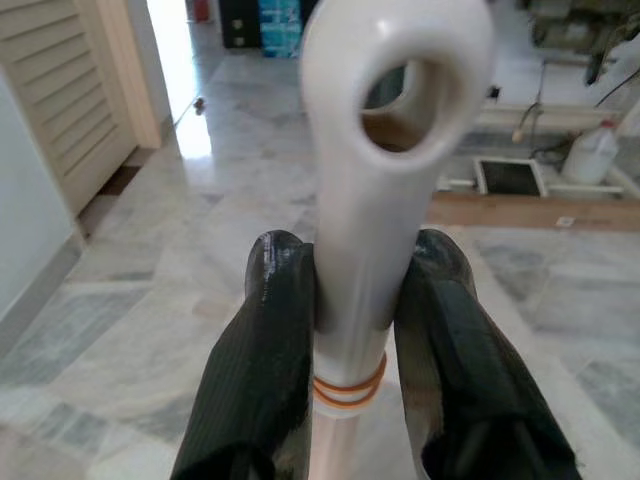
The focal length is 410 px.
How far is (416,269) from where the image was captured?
8.4cm

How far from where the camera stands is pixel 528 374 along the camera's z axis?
6.4 centimetres

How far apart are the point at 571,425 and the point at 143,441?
86.3 cm

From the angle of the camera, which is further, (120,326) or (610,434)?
(120,326)

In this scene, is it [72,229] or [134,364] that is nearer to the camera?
[134,364]

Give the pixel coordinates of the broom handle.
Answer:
(385,150)

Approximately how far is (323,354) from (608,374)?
1.083m

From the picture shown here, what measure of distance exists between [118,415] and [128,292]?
0.353 m

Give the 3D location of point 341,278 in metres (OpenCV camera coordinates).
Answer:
(0.003, 0.008, 0.080)

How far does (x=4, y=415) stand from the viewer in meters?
0.823

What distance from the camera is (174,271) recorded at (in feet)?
3.773

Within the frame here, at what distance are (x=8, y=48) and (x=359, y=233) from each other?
1.343 meters

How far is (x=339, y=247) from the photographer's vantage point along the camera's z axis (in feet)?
0.248

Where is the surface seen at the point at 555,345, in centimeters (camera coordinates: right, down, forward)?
(56.0, 25.6, 97.7)

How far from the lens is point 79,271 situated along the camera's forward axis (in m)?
1.139

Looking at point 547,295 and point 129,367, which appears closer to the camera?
point 129,367

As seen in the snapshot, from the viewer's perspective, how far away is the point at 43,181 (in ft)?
3.337

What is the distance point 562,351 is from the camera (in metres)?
0.965
